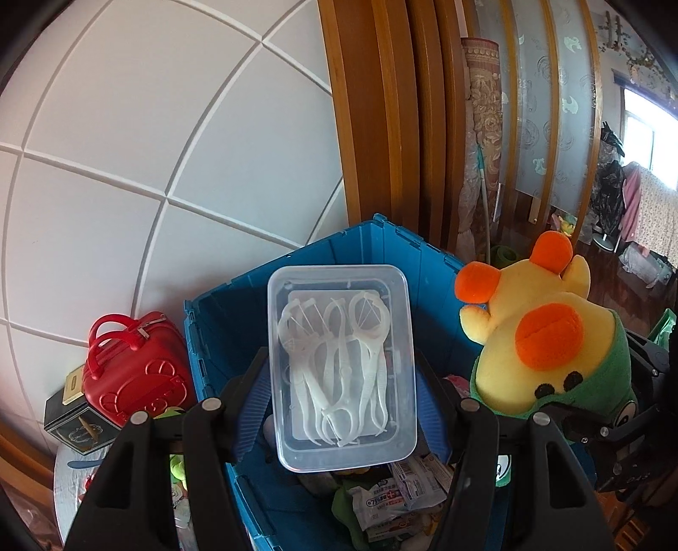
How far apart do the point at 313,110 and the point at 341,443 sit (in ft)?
2.163

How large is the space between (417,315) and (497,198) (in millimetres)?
887

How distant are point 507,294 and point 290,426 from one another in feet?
0.495

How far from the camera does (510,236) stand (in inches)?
45.19

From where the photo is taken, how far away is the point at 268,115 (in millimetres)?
473

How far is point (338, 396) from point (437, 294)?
34.9 centimetres

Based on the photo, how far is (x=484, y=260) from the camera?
109.5cm

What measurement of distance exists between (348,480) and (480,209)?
1053mm

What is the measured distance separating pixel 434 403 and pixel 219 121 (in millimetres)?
583

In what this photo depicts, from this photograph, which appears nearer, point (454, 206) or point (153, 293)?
point (153, 293)

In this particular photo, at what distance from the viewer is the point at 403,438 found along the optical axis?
9.7 cm

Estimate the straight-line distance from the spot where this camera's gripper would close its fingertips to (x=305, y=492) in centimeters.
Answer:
27.6

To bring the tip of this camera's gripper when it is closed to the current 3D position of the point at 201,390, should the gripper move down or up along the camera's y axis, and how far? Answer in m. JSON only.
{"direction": "down", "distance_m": 0.081}

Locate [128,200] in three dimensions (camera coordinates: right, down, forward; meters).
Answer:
(-0.423, -0.175, 0.375)

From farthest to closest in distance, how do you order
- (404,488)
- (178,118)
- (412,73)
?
(412,73) → (178,118) → (404,488)

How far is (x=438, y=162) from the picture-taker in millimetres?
667

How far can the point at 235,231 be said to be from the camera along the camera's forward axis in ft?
1.879

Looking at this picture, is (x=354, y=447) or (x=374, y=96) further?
(x=374, y=96)

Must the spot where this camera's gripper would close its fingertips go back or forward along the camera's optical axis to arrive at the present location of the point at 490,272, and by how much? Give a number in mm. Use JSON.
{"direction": "forward", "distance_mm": 33}

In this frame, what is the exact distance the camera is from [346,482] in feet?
0.934

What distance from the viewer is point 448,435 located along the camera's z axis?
63 mm

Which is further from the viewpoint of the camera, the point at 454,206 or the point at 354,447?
the point at 454,206

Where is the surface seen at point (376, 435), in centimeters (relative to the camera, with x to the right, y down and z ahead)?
(1.6, 6.2, 9.6)

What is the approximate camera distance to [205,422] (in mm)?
62

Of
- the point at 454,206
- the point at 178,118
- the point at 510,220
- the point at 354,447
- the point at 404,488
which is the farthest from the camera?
the point at 510,220

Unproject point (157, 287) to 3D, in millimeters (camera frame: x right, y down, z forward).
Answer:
(-420, 1, 500)

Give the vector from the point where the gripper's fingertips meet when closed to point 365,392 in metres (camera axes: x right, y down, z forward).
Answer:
(0.012, 0.010, -0.026)
